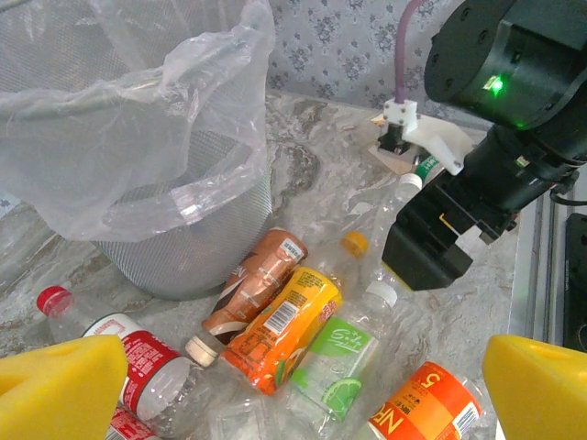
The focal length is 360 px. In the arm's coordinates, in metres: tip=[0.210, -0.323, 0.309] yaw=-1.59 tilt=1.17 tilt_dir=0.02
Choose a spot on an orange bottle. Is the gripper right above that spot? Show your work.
Orange bottle: at (271, 346)
Going straight down, the gripper lands: below the image
Error right in the image ~ -0.048 m
Error up in the image ~ 0.098 m
Image right, in the arm's axes = (cos(yaw), sin(yaw)) = (cos(-1.59), sin(-1.59)) = (-0.019, -1.000)
Image up, in the arm's axes = (-sin(yaw), cos(yaw)) = (1.000, -0.019)
Move = error right * image right + error up * image up = -0.048 * (-0.019, -1.000) + 0.098 * (1.000, -0.019) = (0.099, 0.046) m
Target = tip + move = (0.210, -0.323) + (0.099, 0.046) = (0.309, -0.277) m
Distance to move = sqrt(0.099**2 + 0.046**2) = 0.109 m
Lined up (within 0.02 m)? 0.109 >= 0.02, so no
